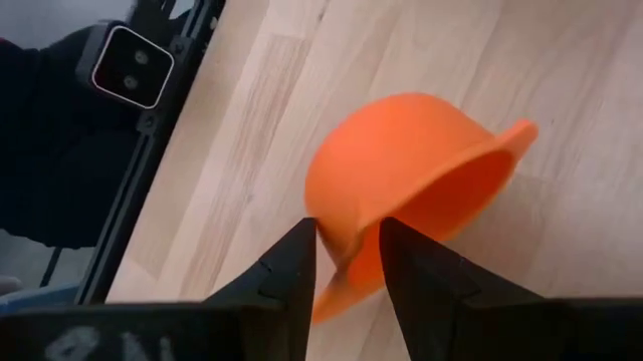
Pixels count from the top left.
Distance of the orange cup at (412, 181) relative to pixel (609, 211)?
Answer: It comes to 3.4 inches.
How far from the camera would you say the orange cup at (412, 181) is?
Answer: Somewhere near 3.4 inches.
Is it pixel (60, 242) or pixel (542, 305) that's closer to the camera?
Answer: Pretty sure it's pixel (542, 305).
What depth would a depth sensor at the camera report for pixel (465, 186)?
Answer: That's 4.9 inches.
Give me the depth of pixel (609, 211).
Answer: That's 4.6 inches.
